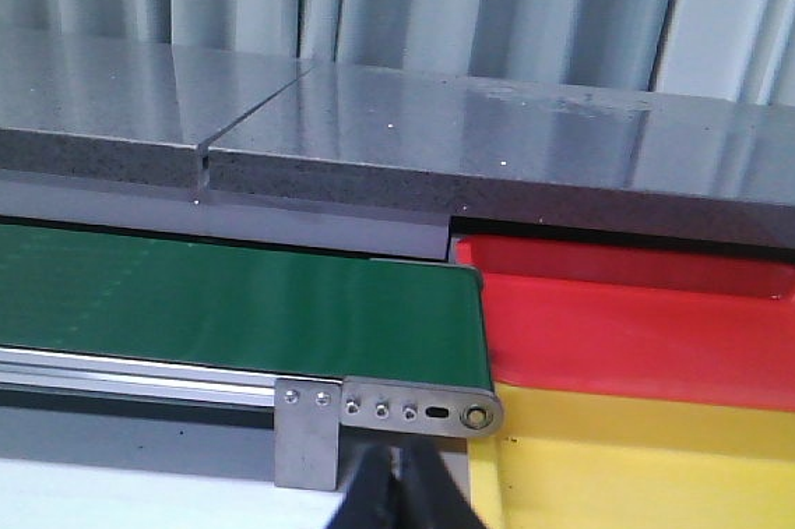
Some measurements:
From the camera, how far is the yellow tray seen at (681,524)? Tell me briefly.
Its depth is about 14.3 inches.
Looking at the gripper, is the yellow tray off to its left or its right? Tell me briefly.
Right, as far as I can tell.
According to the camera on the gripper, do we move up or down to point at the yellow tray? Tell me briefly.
Head down to aim at the yellow tray.
